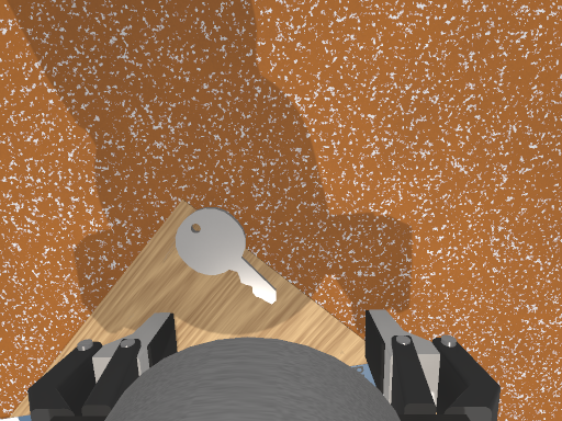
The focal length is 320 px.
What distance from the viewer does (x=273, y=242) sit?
135 millimetres

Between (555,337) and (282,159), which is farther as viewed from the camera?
(555,337)

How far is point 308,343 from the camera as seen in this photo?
0.145 m

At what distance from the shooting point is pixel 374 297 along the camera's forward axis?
5.58 inches

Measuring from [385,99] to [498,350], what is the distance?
12.8 centimetres

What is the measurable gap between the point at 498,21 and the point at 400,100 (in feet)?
0.150

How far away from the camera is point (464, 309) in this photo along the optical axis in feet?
0.473

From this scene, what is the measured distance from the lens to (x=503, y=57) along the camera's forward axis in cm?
12.3

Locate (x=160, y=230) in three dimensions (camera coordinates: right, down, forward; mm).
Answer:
(-50, 8, 132)

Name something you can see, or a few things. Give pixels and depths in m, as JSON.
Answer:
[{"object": "key", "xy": [220, 249], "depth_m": 0.131}]

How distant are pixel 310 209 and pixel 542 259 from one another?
10.6cm

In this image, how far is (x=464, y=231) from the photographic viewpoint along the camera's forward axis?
5.38 inches

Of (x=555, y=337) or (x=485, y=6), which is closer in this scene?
(x=485, y=6)

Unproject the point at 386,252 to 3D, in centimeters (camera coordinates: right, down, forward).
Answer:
(4.6, 1.8, 13.8)

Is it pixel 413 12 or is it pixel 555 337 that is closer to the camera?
pixel 413 12

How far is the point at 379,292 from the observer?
14.1 cm

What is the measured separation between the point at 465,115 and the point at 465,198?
1.34 inches

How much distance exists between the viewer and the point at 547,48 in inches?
4.82
